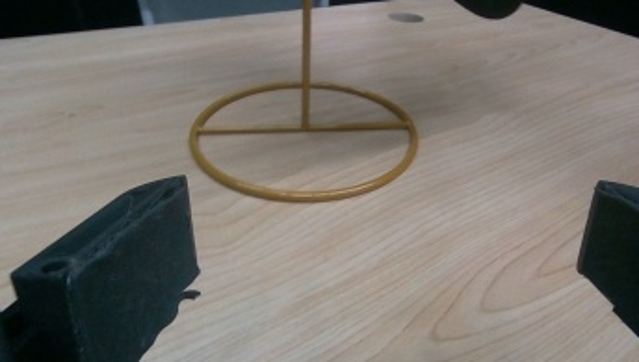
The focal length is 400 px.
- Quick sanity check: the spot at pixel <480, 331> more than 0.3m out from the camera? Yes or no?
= No
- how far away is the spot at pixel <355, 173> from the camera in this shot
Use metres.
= 0.255
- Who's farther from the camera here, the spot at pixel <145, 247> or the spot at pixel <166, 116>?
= spot at pixel <166, 116>
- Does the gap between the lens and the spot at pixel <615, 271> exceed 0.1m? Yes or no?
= No
